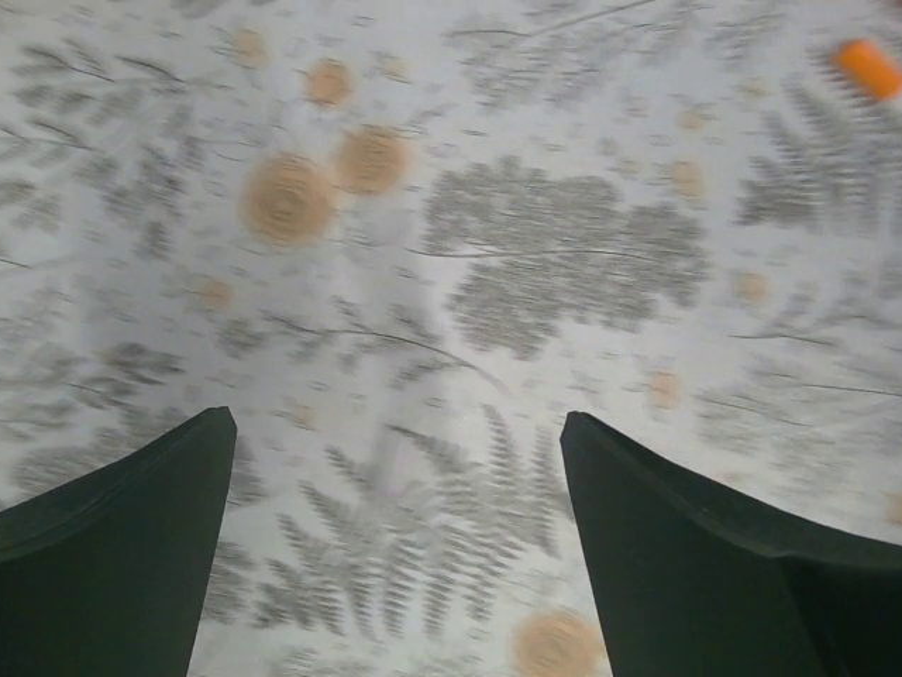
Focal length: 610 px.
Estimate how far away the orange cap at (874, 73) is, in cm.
27.2
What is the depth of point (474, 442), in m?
0.27
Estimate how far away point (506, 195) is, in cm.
27.1
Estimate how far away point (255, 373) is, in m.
0.27
